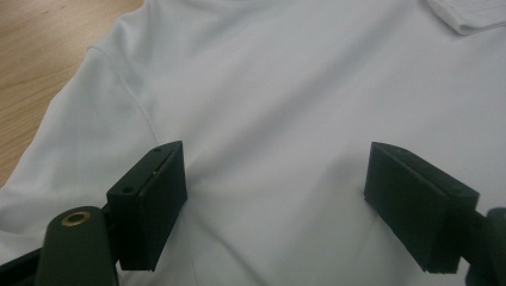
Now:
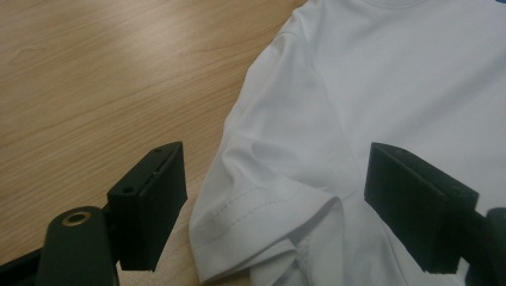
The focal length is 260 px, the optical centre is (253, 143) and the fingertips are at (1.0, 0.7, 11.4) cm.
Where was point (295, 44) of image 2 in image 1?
[98, 61]
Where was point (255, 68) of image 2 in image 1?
[54, 104]
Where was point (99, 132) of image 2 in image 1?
out of view
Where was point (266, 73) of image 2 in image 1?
[62, 103]
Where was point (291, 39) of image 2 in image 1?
[92, 56]
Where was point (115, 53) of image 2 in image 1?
out of view
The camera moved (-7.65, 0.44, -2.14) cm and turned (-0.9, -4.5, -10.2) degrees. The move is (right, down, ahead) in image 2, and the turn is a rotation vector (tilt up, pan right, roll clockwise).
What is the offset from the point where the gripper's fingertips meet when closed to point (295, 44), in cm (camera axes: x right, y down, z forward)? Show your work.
In image 1: (98, 61)
Lens distortion: small
Corrected for the turn = (98, 61) rotated by (0.9, 4.5, 10.2) degrees = (140, 36)
Disparity in x = 140 - 295 = -155 px
Pixels from centre = 140 - 253 = -113 px
Depth = (focal length * move right - pixels from centre * move ahead) / disparity = (260 * (-7.65) - (-113) * (-2.14)) / (-155) = (-1989 - 241.82) / (-155) = -2230.82 / (-155) = 14.4 cm
Right of the camera = (x - centre x) * depth / focal length = (295 - 253) * 14.4 / 260 = 2.3 cm
Down from the camera = (y - centre y) * depth / focal length = (44 - 143) * 14.4 / 260 = -5.5 cm
From the fingertips = (right, down, depth) - fingertips = (2.3, -5.5, 14.4) - (1.0, 0.7, 11.4) = (1.3, -6.2, 3.0) cm
Would closing now pinch that exact spot? no
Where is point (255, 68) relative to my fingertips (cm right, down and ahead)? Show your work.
In image 1: (54, 104)
Lens distortion: small
Corrected for the turn = (54, 104) rotated by (0.9, 4.5, 10.2) degrees = (94, 71)
Disparity in x = 94 - 255 = -161 px
Pixels from centre = 94 - 253 = -159 px
Depth = (focal length * move right - pixels from centre * move ahead) / disparity = (260 * (-7.65) - (-159) * (-2.14)) / (-161) = (-1989 - 340.26) / (-161) = -2329.26 / (-161) = 14.5 cm
Right of the camera = (x - centre x) * depth / focal length = (255 - 253) * 14.5 / 260 = 0.1 cm
Down from the camera = (y - centre y) * depth / focal length = (68 - 143) * 14.5 / 260 = -4.2 cm
From the fingertips = (right, down, depth) - fingertips = (0.1, -4.2, 14.5) - (1.0, 0.7, 11.4) = (-0.9, -4.9, 3.1) cm
Would closing now pinch that exact spot? no
